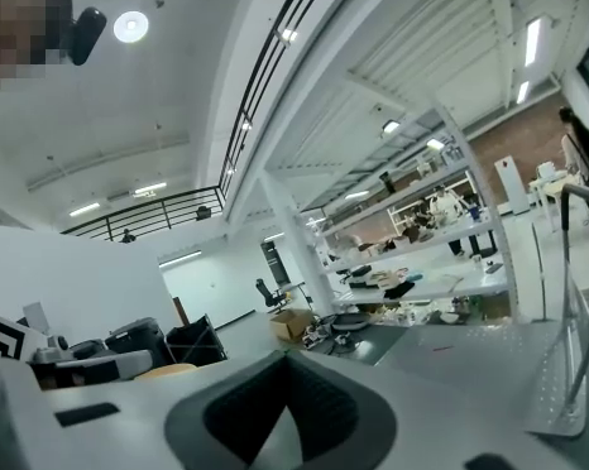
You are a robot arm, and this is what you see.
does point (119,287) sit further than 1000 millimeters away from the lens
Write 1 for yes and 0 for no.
1

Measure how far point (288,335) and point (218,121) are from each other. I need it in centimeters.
516.5 centimeters

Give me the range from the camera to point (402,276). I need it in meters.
1.893 meters

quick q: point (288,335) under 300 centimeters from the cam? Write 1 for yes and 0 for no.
1

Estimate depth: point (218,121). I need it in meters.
4.455 meters

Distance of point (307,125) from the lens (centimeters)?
249.5 centimeters

